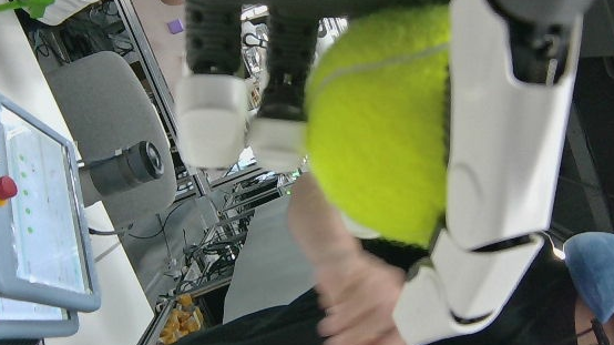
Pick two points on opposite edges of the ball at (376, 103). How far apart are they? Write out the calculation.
Physical size ~ 5.0 cm
Edges: (375, 231), (378, 13)
Size in the image = sqrt((378 - 375)**2 + (231 - 13)**2) = 218 px
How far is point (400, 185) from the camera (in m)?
0.111
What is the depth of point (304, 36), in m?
0.138
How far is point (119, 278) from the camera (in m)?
1.365
